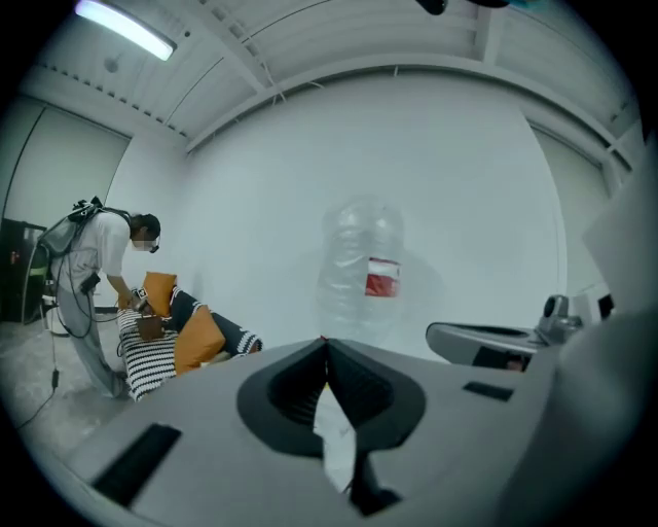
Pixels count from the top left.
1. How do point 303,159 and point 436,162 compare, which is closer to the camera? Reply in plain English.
Of point 303,159 and point 436,162, the lower depth value goes to point 436,162.
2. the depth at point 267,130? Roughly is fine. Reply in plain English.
Measured from the camera, point 267,130 is 108 cm away.
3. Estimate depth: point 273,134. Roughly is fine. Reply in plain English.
The distance between the camera and point 273,134 comes out to 103 cm.
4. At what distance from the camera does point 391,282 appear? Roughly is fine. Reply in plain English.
Seen from the camera, point 391,282 lies at a depth of 41 cm.
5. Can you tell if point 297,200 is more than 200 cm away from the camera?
no
